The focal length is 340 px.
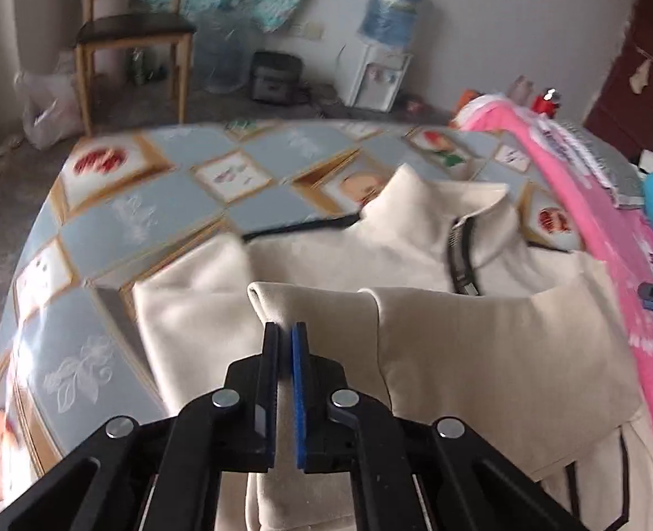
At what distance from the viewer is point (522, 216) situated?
0.424 metres

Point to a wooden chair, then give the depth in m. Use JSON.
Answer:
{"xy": [134, 30], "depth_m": 0.742}

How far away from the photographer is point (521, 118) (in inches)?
23.91

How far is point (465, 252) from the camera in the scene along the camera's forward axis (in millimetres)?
312

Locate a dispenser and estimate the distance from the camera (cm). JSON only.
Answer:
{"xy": [380, 75], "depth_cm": 151.7}

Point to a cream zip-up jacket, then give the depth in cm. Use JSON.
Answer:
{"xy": [438, 252], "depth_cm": 30.2}

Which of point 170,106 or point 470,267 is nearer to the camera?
point 470,267

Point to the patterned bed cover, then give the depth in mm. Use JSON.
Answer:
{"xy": [150, 218], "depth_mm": 259}

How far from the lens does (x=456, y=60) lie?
1677 millimetres

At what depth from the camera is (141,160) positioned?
301 millimetres

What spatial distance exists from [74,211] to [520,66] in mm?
2533

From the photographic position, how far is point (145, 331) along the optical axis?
190mm

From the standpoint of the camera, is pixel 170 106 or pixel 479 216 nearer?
pixel 479 216

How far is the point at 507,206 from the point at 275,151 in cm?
26.5

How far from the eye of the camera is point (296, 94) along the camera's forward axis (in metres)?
1.437

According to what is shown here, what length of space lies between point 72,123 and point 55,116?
0.090 m

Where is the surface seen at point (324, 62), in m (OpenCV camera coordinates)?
(0.014, -1.088, 1.608)

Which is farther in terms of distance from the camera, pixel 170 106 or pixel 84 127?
pixel 170 106

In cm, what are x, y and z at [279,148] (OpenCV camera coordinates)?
(-5.1, -13.3, 36.8)

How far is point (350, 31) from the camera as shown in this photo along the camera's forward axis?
58.69 inches

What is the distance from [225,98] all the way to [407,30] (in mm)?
966
